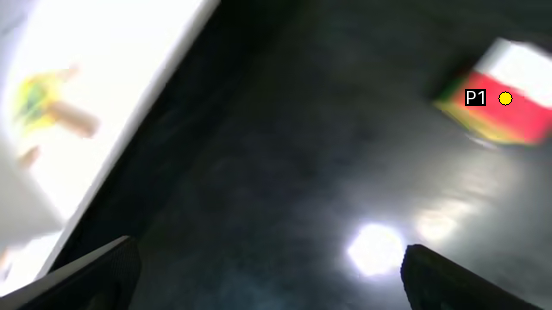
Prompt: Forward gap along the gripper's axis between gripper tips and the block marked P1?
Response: 113 millimetres

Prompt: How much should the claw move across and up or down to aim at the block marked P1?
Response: 152 millimetres right; 20 millimetres up

